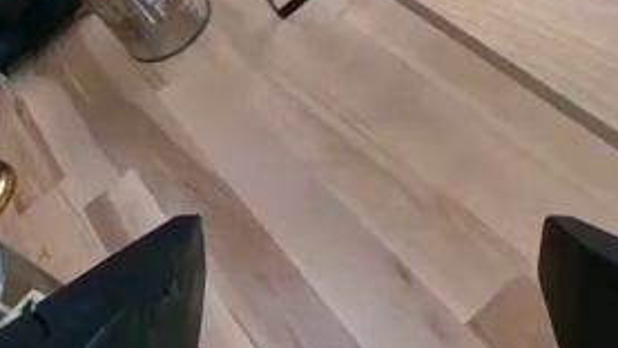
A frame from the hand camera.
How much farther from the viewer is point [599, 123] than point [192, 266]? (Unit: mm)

117

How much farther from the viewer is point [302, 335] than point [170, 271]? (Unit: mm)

298

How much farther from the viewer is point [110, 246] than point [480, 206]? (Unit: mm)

93

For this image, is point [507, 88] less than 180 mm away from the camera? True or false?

false

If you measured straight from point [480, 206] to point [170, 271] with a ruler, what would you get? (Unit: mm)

315

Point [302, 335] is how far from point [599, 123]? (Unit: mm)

217

